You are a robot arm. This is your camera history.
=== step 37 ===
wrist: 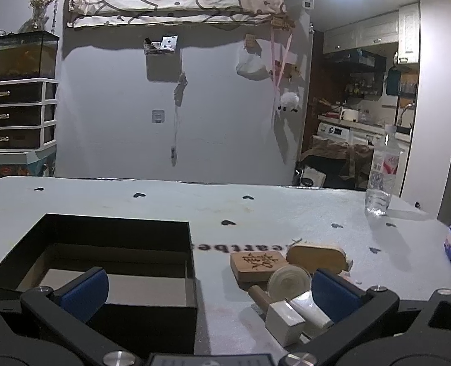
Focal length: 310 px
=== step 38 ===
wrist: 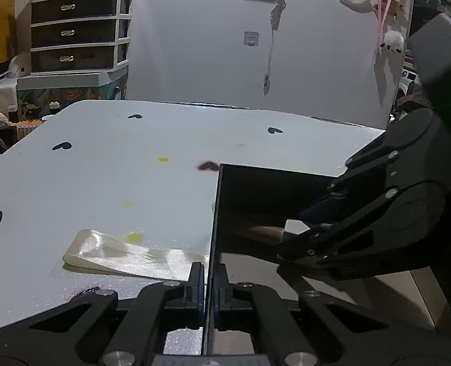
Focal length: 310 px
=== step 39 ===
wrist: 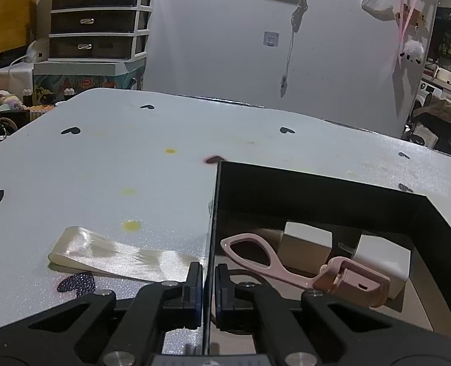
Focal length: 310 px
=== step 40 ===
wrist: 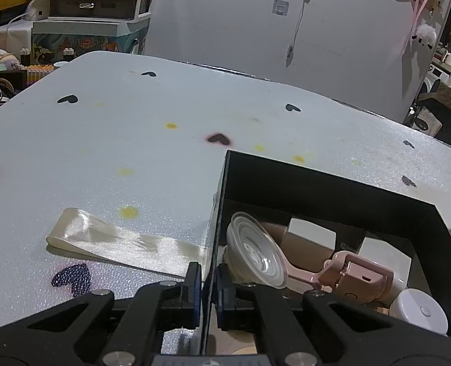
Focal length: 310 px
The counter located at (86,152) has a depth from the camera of 0.3 m.
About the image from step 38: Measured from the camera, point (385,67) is 1.1 m away.
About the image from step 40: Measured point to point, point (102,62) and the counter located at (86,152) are 0.3 m apart.
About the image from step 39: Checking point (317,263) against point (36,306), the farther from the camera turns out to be point (317,263).
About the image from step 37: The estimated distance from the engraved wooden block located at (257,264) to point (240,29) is 1.1 m.
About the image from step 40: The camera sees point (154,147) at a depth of 0.3 m.
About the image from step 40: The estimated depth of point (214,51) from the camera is 1.1 m.
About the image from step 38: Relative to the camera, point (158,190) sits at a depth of 0.3 m.
